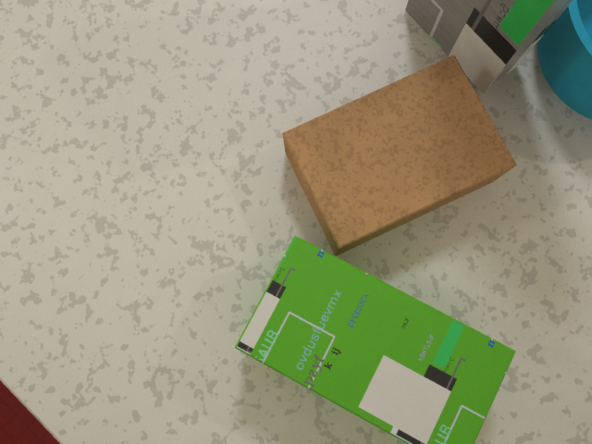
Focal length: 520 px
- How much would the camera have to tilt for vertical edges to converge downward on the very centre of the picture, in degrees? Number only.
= 10
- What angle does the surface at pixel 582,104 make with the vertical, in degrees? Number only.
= 12
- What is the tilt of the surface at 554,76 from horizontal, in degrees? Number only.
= 77
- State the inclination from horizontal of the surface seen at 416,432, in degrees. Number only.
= 0
